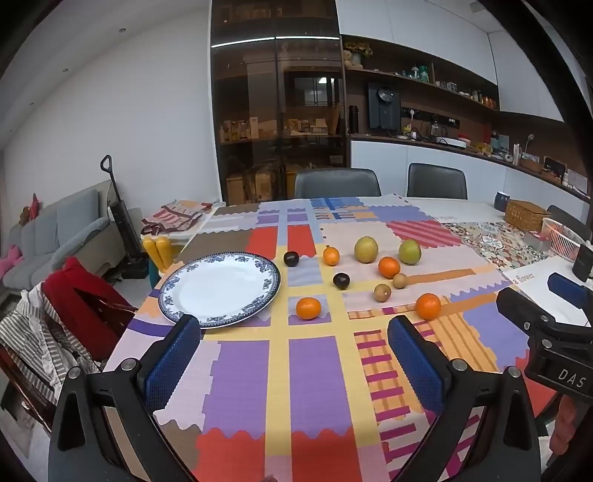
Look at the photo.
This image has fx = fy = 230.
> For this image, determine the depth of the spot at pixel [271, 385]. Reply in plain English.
The spot at pixel [271, 385] sits about 22.3 centimetres away.
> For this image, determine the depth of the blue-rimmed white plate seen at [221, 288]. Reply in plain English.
The blue-rimmed white plate seen at [221, 288] sits about 37.9 centimetres away.
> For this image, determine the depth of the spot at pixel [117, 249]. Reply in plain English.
The spot at pixel [117, 249] sits about 169.0 centimetres away.
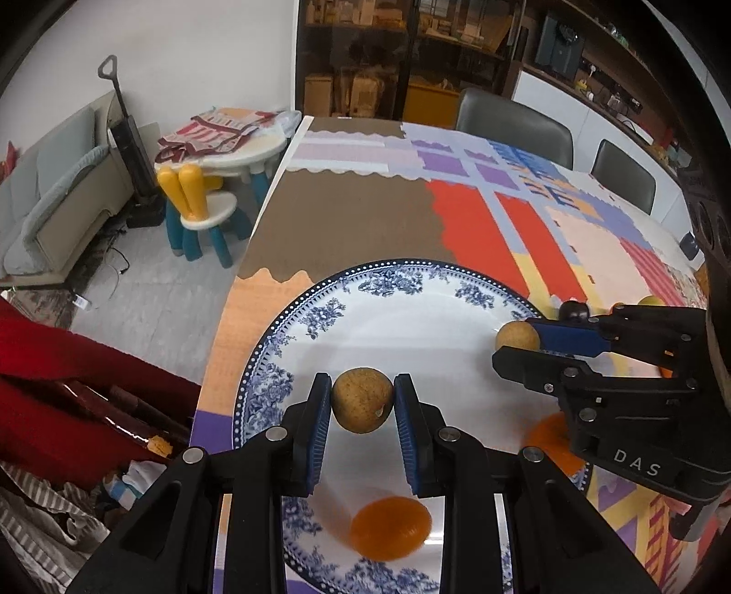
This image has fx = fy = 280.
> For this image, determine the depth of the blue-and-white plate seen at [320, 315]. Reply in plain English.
The blue-and-white plate seen at [320, 315] sits about 16.3 centimetres away.
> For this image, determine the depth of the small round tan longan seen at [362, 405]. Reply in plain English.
The small round tan longan seen at [362, 405] sits about 10.5 centimetres away.
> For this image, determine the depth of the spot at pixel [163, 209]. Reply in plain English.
The spot at pixel [163, 209] sits about 126.3 centimetres away.
